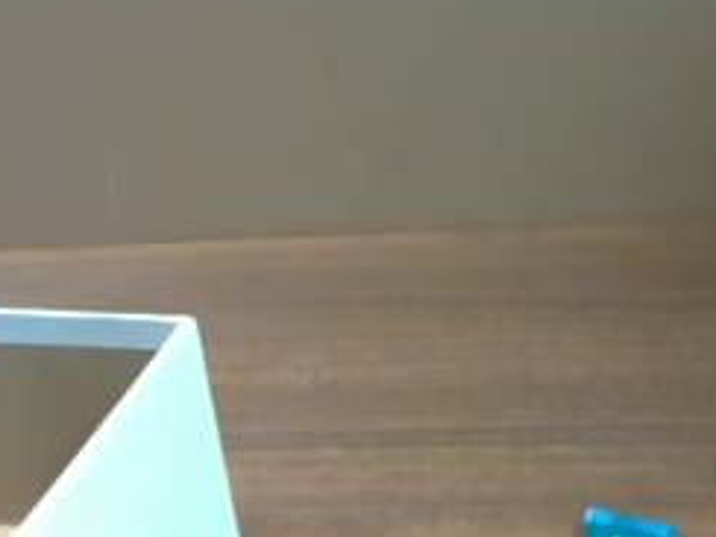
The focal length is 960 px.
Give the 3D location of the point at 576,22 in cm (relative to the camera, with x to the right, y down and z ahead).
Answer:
(13.3, -14.8, 55.9)

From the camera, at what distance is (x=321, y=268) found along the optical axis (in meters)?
0.60

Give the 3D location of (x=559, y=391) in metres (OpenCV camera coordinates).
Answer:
(0.097, 0.059, 0.450)

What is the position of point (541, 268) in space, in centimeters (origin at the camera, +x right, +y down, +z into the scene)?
(11.2, 0.0, 56.7)

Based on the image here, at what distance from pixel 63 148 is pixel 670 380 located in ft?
1.32

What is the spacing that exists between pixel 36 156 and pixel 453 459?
1.190 feet

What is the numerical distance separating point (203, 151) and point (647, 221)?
29.0cm

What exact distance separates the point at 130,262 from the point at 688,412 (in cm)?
36.5

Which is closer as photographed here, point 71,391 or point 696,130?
point 71,391

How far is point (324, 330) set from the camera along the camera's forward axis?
0.53 metres

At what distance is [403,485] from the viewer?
40.1cm

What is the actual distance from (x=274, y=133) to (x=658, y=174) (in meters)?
0.25

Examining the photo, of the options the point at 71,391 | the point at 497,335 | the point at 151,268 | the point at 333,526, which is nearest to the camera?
the point at 71,391

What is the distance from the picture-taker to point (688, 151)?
592 millimetres

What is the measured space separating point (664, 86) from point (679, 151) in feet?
0.15

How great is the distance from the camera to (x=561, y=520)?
37.1 centimetres

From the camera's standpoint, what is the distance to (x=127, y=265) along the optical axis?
623 millimetres

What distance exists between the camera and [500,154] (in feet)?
1.98

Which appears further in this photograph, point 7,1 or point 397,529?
point 7,1

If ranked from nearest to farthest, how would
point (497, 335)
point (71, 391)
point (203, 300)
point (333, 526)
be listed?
1. point (71, 391)
2. point (333, 526)
3. point (497, 335)
4. point (203, 300)

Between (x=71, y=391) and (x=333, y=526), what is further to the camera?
(x=333, y=526)

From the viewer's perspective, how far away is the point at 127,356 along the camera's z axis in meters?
0.34

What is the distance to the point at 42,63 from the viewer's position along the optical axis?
60.1 cm
